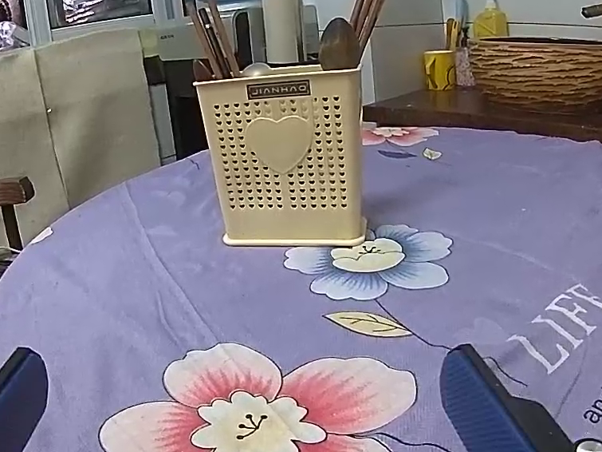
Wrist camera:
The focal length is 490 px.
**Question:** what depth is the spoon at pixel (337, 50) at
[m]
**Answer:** Looks like 0.400 meters.

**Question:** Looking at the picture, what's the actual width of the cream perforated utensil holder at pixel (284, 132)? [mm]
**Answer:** The cream perforated utensil holder at pixel (284, 132): about 133 millimeters.

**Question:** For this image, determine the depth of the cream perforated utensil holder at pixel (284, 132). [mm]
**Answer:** Depth: 410 millimeters.

